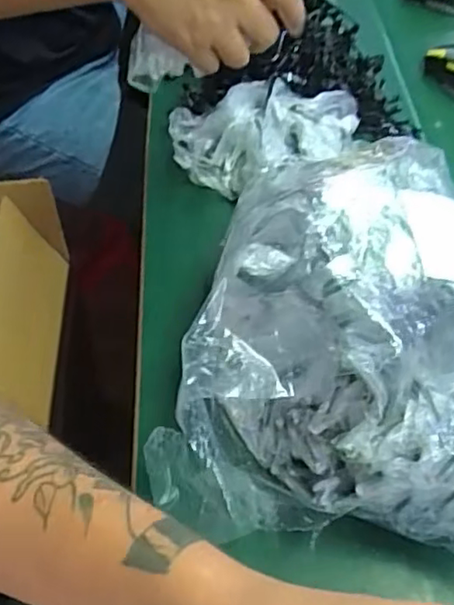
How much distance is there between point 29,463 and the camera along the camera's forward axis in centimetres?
30.0

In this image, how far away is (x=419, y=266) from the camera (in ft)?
1.25

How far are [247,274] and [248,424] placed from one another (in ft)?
0.38

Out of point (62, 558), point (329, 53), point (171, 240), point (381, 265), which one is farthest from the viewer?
point (329, 53)

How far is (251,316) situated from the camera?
0.42 metres

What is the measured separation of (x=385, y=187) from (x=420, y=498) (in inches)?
7.76

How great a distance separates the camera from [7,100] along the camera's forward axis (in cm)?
89.4

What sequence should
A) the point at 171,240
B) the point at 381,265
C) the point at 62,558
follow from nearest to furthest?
1. the point at 62,558
2. the point at 381,265
3. the point at 171,240

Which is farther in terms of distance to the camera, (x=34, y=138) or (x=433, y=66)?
(x=34, y=138)

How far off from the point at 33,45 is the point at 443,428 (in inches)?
29.98

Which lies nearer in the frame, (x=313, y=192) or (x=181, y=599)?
(x=181, y=599)

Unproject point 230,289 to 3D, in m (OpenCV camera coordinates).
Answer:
(0.002, -0.008, 0.407)

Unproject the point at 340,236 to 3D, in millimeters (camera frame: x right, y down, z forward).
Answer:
(70, -41, 390)

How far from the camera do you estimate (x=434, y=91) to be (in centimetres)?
75.1

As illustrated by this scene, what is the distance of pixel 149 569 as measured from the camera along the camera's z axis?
0.801 ft

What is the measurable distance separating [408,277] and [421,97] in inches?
18.99

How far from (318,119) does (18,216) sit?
1.518 ft

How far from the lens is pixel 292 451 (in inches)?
17.21

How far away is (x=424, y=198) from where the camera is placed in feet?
1.36

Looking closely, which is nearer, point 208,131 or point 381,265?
point 381,265

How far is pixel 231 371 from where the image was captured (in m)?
0.36

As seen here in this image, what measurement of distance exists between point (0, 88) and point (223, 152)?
0.44 metres

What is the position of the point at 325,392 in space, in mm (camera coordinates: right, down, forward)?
(66, 61, 418)
